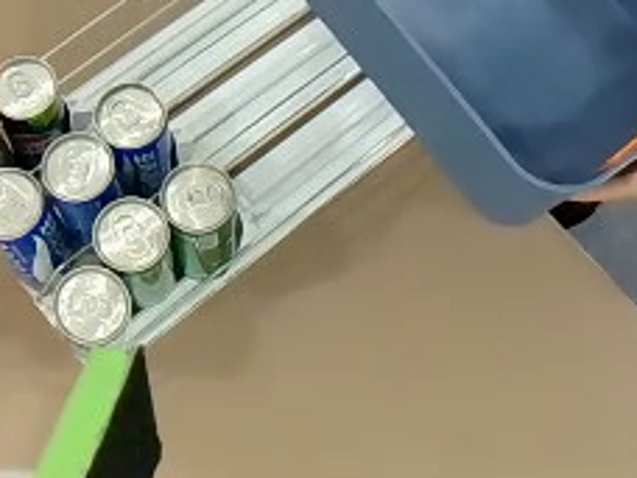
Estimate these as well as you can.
Question: If I exchange the positions of the Pepsi can at (9, 211) and the green can at (196, 197), which way does the green can at (196, 197) travel in this photo, left or right?
Answer: Left.

Question: Tapping the Pepsi can at (9, 211) on its right side as the camera sees it: will that move the Pepsi can at (9, 211) away from the green can at (196, 197)?
Answer: Yes.

Question: To bring the blue can at (79, 183) to the middle of the view, should the viewport pan right or left?
Answer: Left.

